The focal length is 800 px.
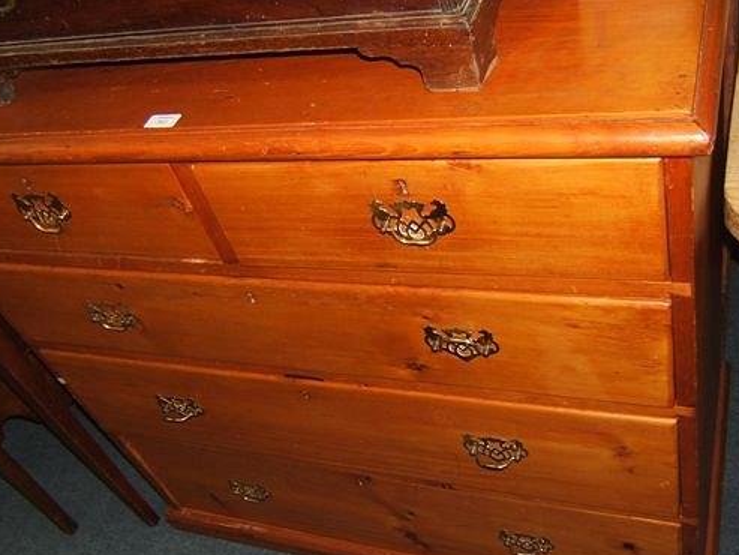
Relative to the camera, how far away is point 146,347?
1.27 meters

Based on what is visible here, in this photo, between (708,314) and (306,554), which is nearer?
(708,314)

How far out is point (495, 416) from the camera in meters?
1.10

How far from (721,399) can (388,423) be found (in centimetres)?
80

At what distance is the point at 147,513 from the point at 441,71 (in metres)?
1.45

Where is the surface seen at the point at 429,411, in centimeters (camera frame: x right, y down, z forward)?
(9, 19, 115)

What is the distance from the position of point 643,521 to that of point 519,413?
0.99 feet

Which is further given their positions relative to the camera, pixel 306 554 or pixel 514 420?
pixel 306 554

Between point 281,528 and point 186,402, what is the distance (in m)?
0.48

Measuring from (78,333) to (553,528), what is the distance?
842 mm

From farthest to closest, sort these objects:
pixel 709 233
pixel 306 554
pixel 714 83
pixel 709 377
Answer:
pixel 306 554, pixel 709 377, pixel 709 233, pixel 714 83

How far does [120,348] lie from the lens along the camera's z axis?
130 cm

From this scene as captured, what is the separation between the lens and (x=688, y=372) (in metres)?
0.92

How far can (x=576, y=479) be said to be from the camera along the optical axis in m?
1.15

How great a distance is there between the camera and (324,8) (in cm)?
81

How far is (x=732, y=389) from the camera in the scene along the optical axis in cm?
175

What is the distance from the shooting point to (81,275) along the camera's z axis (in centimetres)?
117

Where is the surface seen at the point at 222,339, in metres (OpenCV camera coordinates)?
(-0.22, 0.09, 1.18)

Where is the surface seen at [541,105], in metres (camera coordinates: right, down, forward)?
(0.16, -0.16, 0.75)

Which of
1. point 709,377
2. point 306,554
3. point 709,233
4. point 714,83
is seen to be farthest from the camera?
point 306,554

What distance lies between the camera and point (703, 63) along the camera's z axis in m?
0.74

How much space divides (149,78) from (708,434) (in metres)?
1.03

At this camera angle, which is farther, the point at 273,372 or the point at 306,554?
the point at 306,554
